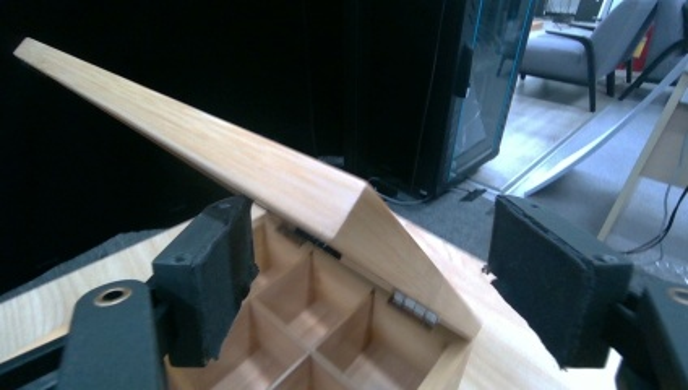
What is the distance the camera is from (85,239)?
1.04 meters

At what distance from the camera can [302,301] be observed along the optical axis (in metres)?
0.33

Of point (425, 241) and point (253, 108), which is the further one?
point (253, 108)

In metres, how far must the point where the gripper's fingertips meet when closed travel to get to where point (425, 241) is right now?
0.35

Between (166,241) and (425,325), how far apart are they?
0.34m

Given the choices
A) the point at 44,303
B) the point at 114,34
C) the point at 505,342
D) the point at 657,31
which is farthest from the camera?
the point at 657,31

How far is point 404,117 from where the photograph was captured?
1.43 meters

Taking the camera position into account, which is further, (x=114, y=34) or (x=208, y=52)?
(x=208, y=52)

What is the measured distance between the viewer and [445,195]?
166.7 centimetres

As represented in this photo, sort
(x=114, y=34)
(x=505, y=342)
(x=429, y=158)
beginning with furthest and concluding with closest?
(x=429, y=158) → (x=114, y=34) → (x=505, y=342)

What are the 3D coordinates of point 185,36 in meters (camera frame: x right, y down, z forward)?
(-0.447, -0.448, 0.996)

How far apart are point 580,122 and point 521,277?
2.92 meters

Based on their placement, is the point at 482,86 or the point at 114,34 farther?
the point at 482,86

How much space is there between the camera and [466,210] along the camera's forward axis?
157.0 cm

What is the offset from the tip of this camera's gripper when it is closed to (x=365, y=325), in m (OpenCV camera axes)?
(0.010, 0.102, 0.180)

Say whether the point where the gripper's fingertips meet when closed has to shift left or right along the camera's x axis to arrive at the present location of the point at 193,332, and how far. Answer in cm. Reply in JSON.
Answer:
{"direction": "left", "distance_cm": 3.8}

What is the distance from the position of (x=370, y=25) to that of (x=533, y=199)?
108.7 cm

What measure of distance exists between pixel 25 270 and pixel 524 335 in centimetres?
121.0

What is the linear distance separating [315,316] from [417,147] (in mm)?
1214

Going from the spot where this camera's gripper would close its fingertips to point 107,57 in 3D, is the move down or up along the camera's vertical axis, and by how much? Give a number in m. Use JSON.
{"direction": "up", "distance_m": 0.358}

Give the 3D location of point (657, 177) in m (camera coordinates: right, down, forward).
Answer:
(1.053, -0.056, 1.172)

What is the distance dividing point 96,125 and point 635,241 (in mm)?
1914

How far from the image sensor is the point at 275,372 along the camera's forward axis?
289mm

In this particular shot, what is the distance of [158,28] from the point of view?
94.2 centimetres

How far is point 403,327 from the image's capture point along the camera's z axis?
272 millimetres

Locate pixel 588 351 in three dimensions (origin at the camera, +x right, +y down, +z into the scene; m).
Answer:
(0.049, 0.031, 0.070)

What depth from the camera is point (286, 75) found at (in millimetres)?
1265
